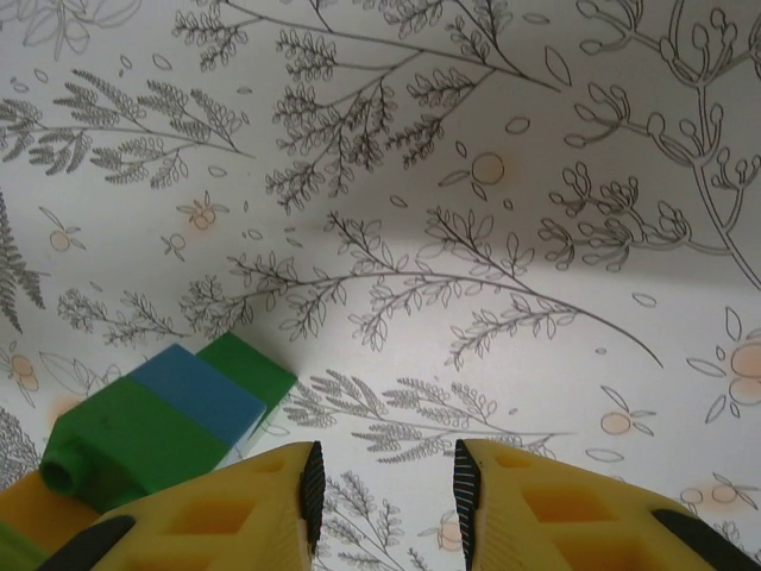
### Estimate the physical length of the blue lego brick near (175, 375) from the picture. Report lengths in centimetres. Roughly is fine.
About 4 centimetres, I think.

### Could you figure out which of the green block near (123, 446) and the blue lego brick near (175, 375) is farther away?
The blue lego brick, it's more distant.

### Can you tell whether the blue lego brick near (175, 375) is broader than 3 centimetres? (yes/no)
no

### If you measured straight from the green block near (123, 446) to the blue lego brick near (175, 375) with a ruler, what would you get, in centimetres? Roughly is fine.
The distance is about 3 centimetres.

